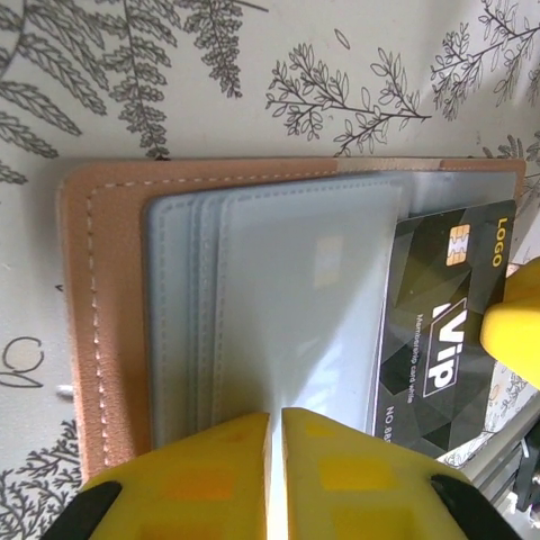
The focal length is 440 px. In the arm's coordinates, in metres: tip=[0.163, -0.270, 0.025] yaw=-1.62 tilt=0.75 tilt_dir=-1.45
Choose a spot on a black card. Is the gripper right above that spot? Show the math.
Black card: pixel (449, 259)
Where the gripper would land: (239, 405)
Error right in the picture ≈ 0.063 m
Error up in the picture ≈ 0.025 m
Picture right, in the arm's axes = (cos(yaw), sin(yaw)) = (cos(-1.62), sin(-1.62)) = (-0.049, -0.999)
Picture up, in the arm's axes = (-sin(yaw), cos(yaw)) = (0.999, -0.049)
Move = error right · picture right + error up · picture up = 0.063 · (-0.049, -0.999) + 0.025 · (0.999, -0.049) = (0.022, -0.064) m
Target = tip + move = (0.163, -0.270) + (0.022, -0.064) = (0.185, -0.334) m
Length of the move = √(0.022² + (-0.064)²) = 0.068 m
Lined up (within 0.02 m)? 0.068 ≥ 0.02, so no
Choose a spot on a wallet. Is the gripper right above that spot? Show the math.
Wallet: pixel (226, 280)
Where the gripper would land: (239, 405)
Error right in the picture ≈ -0.007 m
Error up in the picture ≈ 0.035 m
Picture right, in the arm's axes = (cos(yaw), sin(yaw)) = (cos(-1.62), sin(-1.62)) = (-0.049, -0.999)
Picture up, in the arm's axes = (-sin(yaw), cos(yaw)) = (0.999, -0.049)
Move = error right · picture right + error up · picture up = -0.007 · (-0.049, -0.999) + 0.035 · (0.999, -0.049) = (0.035, 0.005) m
Target = tip + move = (0.163, -0.270) + (0.035, 0.005) = (0.198, -0.265) m
Length of the move = √(0.035² + 0.005²) = 0.035 m
Lined up (within 0.02 m)? 0.035 ≥ 0.02, so no
